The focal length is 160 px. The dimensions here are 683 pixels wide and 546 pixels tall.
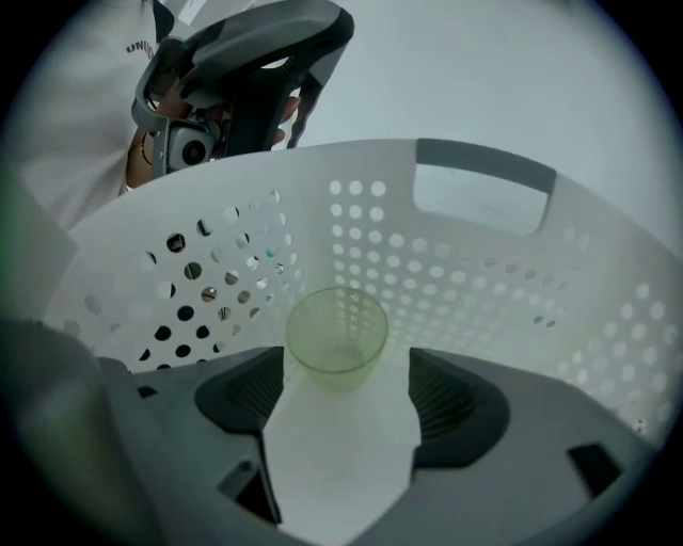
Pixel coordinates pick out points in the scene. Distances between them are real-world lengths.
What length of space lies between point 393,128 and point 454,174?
212 millimetres

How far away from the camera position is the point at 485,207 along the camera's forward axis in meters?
0.351

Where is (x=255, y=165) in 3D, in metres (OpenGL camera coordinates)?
(-0.052, 0.063, -0.081)

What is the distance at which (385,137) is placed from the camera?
0.379 m

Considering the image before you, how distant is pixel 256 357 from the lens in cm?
6.9

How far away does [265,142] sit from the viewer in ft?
0.278

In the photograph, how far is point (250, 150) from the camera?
0.088m

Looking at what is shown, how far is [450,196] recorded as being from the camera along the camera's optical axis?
0.389 meters

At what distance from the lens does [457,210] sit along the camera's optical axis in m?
0.400

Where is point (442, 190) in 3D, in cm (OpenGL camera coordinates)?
(28.8, 22.8, -39.1)

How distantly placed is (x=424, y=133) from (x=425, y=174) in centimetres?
11.3

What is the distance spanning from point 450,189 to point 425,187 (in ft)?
0.243

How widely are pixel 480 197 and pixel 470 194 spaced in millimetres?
32

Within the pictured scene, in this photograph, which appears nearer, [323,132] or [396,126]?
[396,126]

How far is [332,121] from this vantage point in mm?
410
